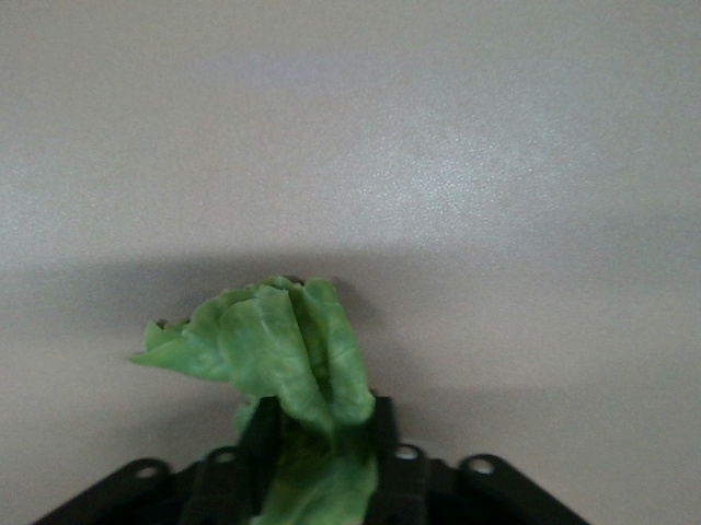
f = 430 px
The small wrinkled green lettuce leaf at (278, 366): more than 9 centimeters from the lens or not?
yes
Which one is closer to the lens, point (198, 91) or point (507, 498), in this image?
point (507, 498)
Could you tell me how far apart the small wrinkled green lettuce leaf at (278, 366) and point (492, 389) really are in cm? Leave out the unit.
9.2
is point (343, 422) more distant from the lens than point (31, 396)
no
